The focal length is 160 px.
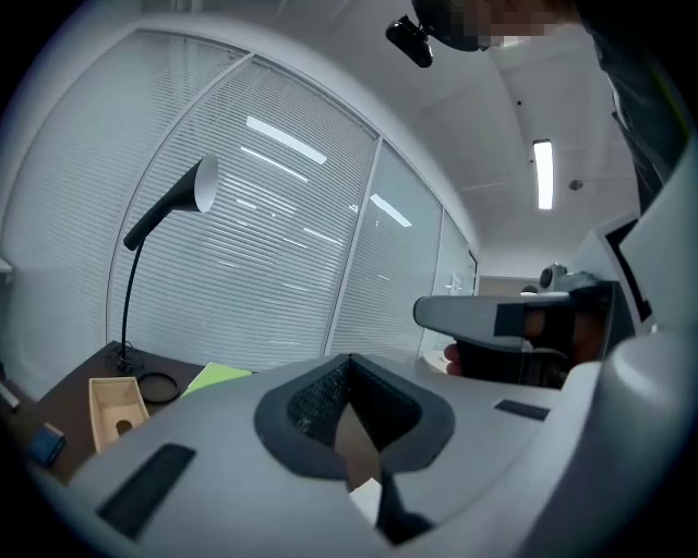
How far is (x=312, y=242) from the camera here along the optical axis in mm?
792

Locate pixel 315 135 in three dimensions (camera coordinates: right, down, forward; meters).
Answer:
(-0.186, -0.801, 0.741)

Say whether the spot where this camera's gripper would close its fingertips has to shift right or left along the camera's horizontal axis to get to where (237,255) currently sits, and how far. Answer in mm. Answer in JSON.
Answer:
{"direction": "left", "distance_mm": 464}

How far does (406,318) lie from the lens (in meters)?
1.291

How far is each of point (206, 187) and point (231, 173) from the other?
34.8 cm

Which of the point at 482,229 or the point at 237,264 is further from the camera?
the point at 482,229

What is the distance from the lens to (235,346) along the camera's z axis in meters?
0.597

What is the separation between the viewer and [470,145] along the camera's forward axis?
1.528 meters

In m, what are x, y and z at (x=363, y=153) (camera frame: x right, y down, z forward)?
(0.098, -0.845, 0.948)

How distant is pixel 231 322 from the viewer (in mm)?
590

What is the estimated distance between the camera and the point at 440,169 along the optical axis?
1.628 metres

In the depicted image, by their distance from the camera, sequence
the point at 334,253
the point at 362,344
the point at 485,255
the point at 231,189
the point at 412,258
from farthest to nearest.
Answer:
the point at 485,255, the point at 412,258, the point at 362,344, the point at 334,253, the point at 231,189

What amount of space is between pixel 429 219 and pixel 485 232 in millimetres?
2729

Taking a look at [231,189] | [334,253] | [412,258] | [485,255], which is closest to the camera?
[231,189]

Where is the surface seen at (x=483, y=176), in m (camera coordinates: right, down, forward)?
(2.090, -1.599, 1.888)

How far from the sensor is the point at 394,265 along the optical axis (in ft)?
3.780

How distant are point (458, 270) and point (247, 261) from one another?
2.367 metres

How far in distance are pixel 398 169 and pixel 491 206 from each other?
261.3cm

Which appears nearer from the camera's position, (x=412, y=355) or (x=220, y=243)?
(x=220, y=243)

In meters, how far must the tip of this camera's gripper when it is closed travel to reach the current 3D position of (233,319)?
0.699

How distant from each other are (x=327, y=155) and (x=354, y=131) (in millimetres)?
357

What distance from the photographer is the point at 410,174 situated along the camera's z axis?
1248mm

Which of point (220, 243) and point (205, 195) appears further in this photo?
point (220, 243)

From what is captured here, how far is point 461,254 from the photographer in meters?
2.082

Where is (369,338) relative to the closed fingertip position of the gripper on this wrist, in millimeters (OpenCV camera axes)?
(125, 344, 940)

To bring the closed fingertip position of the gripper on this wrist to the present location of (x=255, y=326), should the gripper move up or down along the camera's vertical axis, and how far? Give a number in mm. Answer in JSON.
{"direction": "down", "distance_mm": 157}

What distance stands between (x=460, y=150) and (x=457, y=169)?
0.923 feet
